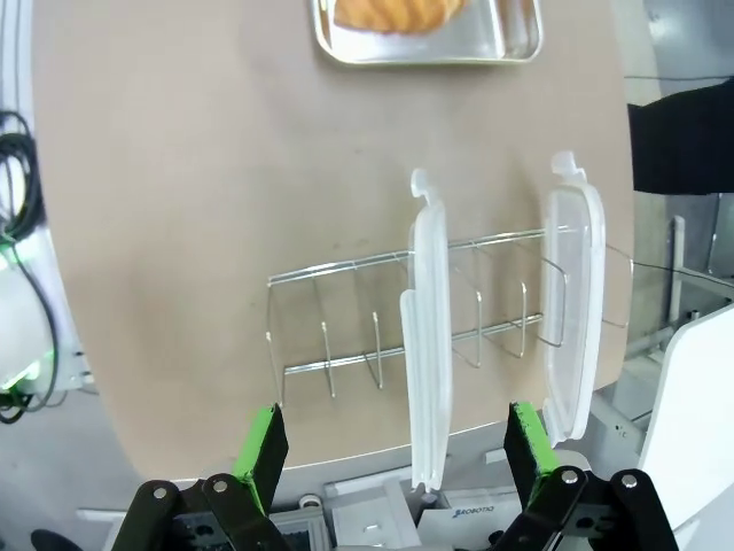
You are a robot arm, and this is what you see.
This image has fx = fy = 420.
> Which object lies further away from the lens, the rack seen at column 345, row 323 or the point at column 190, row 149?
The more distant is the rack seen at column 345, row 323.
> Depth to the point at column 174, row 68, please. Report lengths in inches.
About 11.4in from the camera.
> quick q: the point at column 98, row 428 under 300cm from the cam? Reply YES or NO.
YES
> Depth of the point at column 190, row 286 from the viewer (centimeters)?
The camera is 34.0cm from the point at column 190, row 286.
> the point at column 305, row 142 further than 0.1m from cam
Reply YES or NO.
YES
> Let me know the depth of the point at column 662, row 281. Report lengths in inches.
Around 60.2in.
